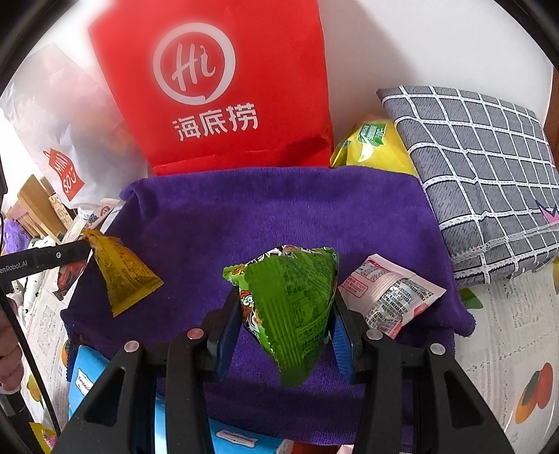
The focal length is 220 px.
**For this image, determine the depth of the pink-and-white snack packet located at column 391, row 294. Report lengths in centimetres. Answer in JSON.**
{"value_cm": 11.5}

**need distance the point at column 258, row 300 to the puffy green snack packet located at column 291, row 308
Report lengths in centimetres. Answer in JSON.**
{"value_cm": 1.4}

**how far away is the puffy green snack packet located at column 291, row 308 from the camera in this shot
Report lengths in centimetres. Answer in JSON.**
{"value_cm": 7.9}

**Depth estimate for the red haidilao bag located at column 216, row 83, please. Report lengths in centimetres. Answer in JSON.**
{"value_cm": 15.7}

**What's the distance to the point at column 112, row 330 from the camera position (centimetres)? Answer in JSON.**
{"value_cm": 15.1}

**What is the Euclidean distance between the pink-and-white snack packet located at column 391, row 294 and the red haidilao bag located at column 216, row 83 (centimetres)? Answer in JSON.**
{"value_cm": 21.0}

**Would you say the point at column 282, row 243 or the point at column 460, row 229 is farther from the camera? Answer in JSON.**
{"value": "point at column 282, row 243"}

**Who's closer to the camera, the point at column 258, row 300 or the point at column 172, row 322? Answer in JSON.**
{"value": "point at column 258, row 300"}

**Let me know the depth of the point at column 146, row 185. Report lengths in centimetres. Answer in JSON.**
{"value_cm": 24.7}

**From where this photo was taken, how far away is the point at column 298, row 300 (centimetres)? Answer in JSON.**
{"value_cm": 8.1}

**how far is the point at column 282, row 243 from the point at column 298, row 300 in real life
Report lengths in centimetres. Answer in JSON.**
{"value_cm": 11.1}

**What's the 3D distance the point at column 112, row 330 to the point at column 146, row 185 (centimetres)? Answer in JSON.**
{"value_cm": 18.2}

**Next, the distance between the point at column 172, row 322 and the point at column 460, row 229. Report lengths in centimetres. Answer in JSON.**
{"value_cm": 24.5}

